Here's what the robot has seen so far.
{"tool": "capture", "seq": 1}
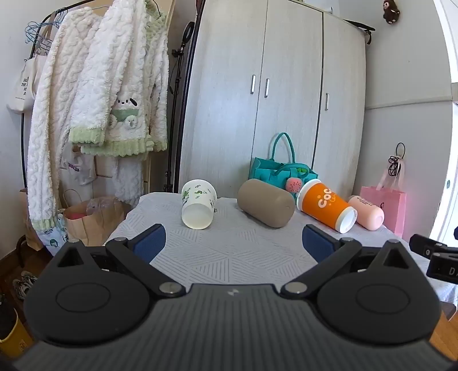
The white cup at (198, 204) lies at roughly 13.6 in from the camera.
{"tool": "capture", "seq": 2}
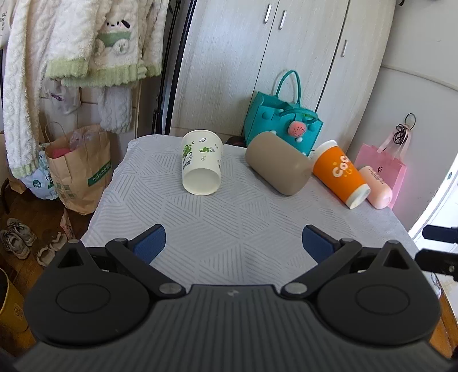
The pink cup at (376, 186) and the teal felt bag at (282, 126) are 18.7 in apart.
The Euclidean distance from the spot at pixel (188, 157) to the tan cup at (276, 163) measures 5.6 in.
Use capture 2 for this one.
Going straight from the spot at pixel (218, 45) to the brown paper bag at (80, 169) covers 30.3 in.
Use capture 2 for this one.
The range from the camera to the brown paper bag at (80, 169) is 28.4 in.
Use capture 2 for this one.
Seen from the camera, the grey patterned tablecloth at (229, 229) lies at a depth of 10.5 in.
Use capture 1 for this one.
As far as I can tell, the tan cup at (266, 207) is 15.5 in from the camera.
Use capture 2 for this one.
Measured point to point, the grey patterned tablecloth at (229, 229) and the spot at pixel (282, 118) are 25.1 in apart.
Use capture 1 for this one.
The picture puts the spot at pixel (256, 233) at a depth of 14.8 in.
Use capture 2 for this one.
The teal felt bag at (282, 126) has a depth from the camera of 31.7 in.
